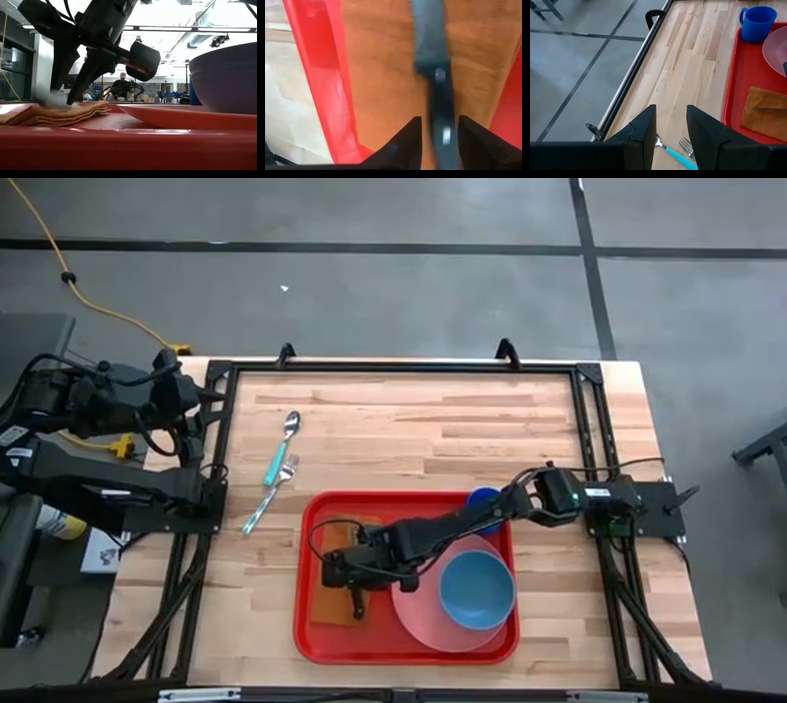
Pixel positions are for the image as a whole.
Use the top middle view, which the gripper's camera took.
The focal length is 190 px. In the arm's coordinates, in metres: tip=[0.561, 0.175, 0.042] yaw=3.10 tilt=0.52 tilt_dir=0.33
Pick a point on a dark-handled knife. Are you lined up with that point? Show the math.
Dark-handled knife: pixel (432, 56)
Where the gripper would land: (449, 108)
Offset right in the image ~ -0.014 m
Offset up in the image ~ 0.032 m
Image right, in the arm's axes = (cos(yaw), sin(yaw)) = (cos(3.10), sin(3.10)) = (-0.999, 0.042)
Image up, in the arm's axes = (-sin(yaw), cos(yaw)) = (-0.042, -0.999)
Move = offset right * image right + offset up * image up = -0.014 * (-0.999, 0.042) + 0.032 * (-0.042, -0.999) = (0.013, -0.033) m
Goal = tip + move = (0.561, 0.175) + (0.013, -0.033) = (0.574, 0.142) m
Length of the move = sqrt(0.013**2 + (-0.033)**2) = 0.035 m
Lined up (within 0.02 m)? 0.035 >= 0.02, so no
